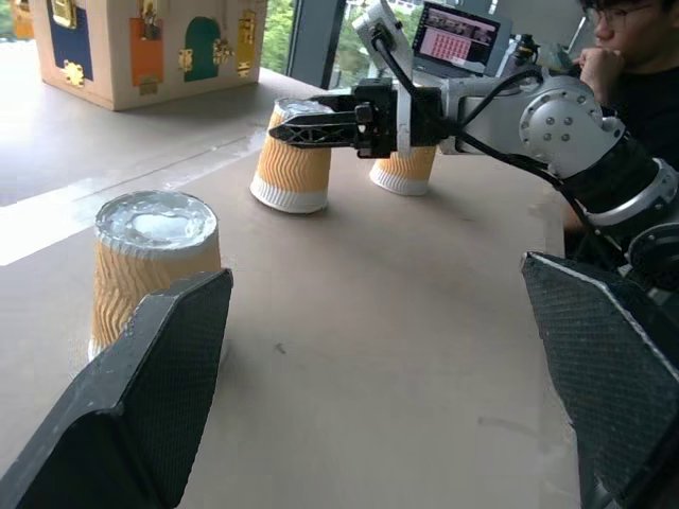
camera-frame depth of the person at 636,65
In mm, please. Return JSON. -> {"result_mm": 834}
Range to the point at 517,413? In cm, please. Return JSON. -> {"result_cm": 25.4}
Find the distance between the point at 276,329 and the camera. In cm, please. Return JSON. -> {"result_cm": 26.6}
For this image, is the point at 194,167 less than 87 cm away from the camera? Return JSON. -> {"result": true}
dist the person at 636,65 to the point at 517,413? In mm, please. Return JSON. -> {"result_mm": 898}
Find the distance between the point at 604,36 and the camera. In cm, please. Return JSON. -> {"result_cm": 84.4}
